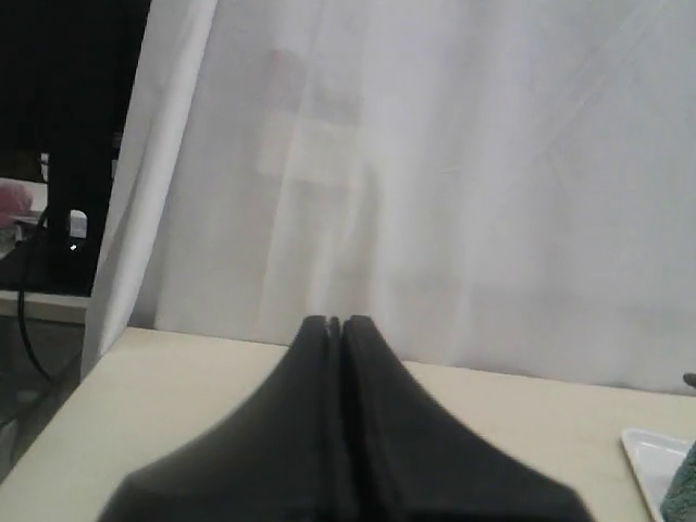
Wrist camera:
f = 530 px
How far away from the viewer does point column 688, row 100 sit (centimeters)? 67.1 cm.
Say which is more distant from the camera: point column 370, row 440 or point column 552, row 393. Point column 552, row 393.
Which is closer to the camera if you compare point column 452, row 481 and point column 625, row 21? Point column 452, row 481.
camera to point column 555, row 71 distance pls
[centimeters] 65.9 cm.
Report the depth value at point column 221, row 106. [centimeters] 61.6 cm.
